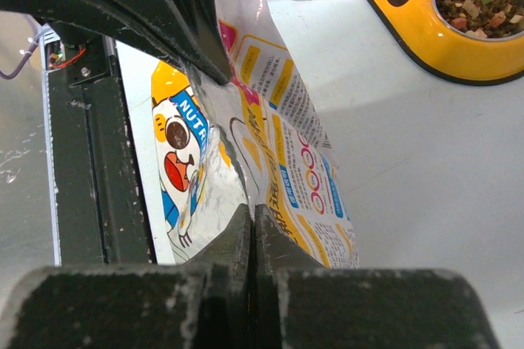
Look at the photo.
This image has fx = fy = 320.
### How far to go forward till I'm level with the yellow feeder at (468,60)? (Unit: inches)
12.1 in

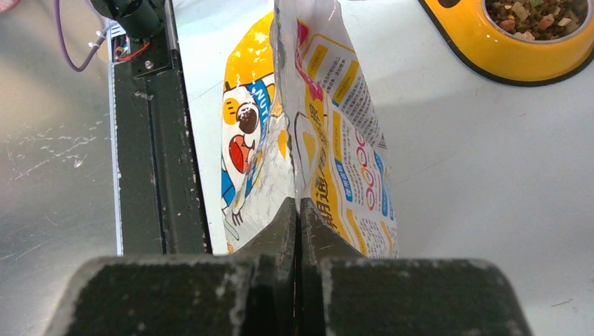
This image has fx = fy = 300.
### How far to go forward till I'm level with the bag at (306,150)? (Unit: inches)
1.1 in

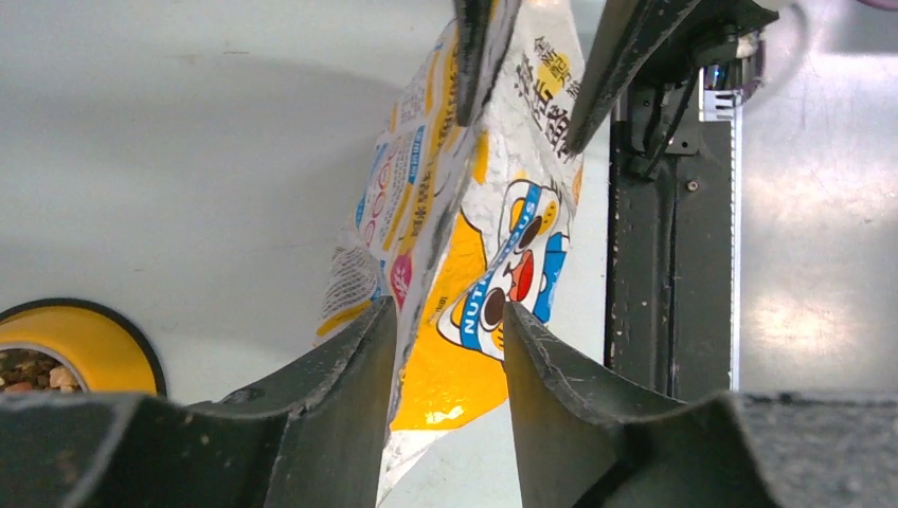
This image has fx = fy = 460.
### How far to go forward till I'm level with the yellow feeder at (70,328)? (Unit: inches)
5.2 in

